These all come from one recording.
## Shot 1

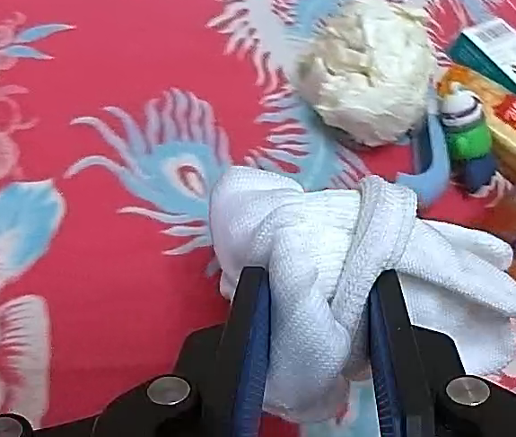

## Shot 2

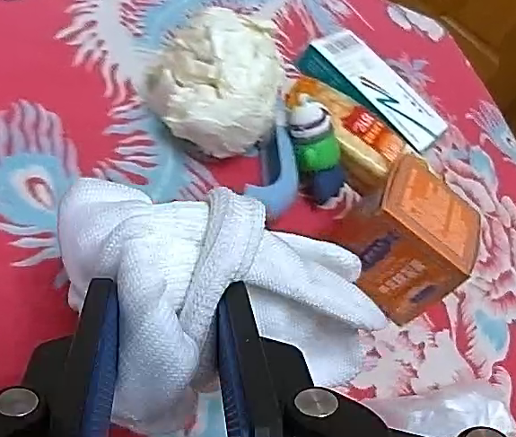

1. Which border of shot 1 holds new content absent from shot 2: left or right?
left
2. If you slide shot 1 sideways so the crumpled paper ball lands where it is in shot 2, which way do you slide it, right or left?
left
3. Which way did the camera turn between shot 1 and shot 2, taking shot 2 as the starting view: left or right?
left
